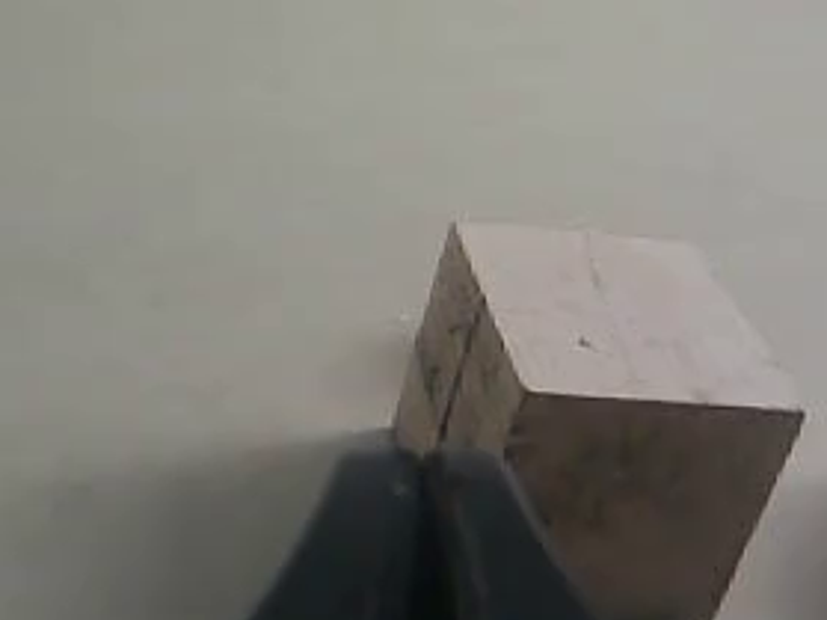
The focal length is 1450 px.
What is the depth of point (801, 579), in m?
0.442
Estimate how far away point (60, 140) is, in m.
0.568
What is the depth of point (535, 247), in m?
0.421
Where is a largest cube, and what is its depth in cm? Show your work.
Location: (585, 354)
Edge pixels: (419, 329), (770, 489)
Size in the image = √((770 - 419)² + (489 - 329)²) = 386 px
True size ≈ 10.9 cm
Distance = focal length · true size / size in the image = 1450 · 10.9 / 386 = 40.9 cm
